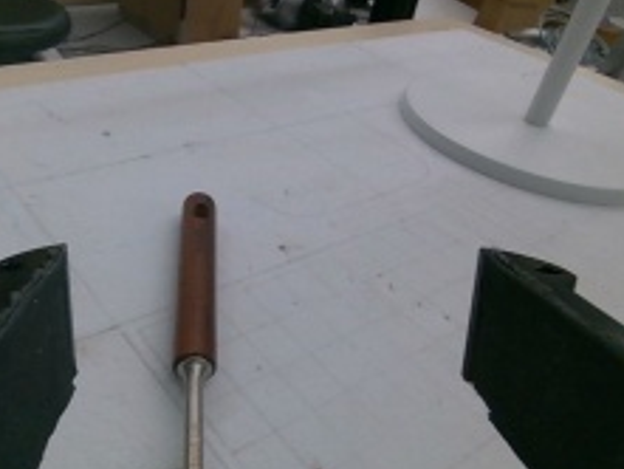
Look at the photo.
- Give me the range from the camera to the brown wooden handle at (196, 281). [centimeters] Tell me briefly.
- The range from the camera to the brown wooden handle at (196, 281) is 26.8 cm.
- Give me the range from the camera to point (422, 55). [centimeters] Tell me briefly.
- The range from the camera to point (422, 55) is 65.9 cm.
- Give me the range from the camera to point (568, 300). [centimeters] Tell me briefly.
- The range from the camera to point (568, 300) is 8.8 cm.
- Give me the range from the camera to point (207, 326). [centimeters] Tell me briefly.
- The range from the camera to point (207, 326) is 24.8 cm.
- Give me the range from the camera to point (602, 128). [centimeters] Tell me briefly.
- The range from the camera to point (602, 128) is 54.2 cm.
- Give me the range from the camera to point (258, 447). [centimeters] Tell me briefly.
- The range from the camera to point (258, 447) is 22.5 cm.
